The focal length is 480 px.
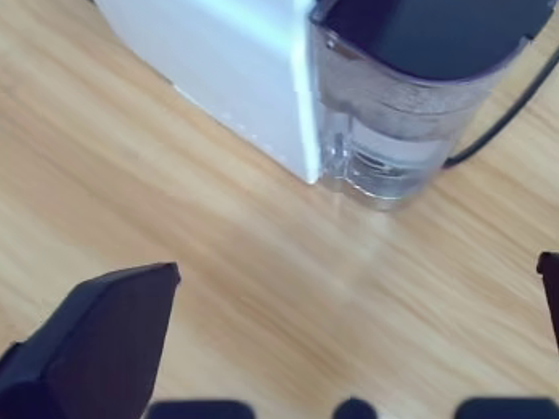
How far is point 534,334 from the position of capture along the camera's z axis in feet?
0.972

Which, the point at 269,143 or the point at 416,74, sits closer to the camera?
the point at 416,74

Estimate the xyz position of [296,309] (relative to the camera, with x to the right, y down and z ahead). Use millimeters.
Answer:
(11, 67, 320)

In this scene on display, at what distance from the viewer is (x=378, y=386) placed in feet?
0.978

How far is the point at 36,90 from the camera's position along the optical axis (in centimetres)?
38.9

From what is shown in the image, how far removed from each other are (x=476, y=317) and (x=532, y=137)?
141mm

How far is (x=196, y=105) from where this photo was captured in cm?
37.2

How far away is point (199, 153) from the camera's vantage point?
1.187 ft

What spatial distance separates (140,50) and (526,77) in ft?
0.901

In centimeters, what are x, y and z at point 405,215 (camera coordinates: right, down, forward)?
(8.8, 0.3, 33.2)

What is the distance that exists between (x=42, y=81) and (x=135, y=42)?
8.1cm

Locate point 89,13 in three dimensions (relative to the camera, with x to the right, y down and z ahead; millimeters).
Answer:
(-135, -139, 404)

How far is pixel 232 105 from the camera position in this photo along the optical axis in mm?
315

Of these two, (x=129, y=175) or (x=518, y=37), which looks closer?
(x=518, y=37)

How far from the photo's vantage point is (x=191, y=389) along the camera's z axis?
1.020 feet

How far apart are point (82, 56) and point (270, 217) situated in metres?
0.180

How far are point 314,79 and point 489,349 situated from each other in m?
0.208

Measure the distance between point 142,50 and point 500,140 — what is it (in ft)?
0.837

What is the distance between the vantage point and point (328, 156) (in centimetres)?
29.9

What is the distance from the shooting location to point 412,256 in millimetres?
323

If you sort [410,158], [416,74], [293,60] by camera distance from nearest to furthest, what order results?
[416,74]
[293,60]
[410,158]

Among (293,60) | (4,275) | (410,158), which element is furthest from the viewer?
(4,275)

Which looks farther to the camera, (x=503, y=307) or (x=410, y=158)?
(x=503, y=307)
